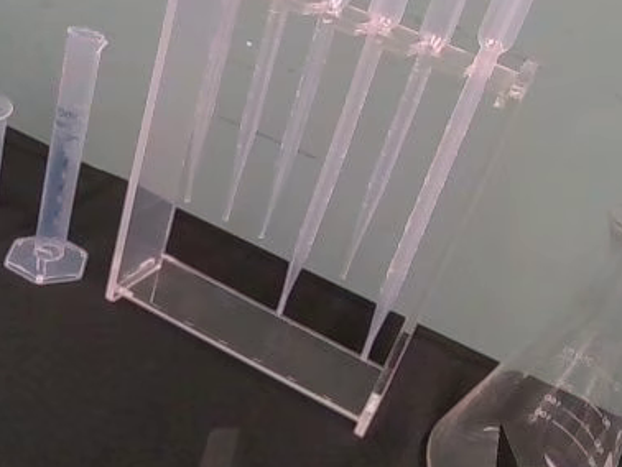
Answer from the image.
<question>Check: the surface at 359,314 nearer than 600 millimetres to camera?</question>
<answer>yes</answer>
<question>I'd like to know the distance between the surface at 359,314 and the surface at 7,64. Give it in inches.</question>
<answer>24.7</answer>
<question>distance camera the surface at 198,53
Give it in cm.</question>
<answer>30.6</answer>
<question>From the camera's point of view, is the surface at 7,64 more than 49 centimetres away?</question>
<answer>yes</answer>
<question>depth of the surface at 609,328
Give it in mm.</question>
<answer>252</answer>
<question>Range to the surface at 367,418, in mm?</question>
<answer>317</answer>
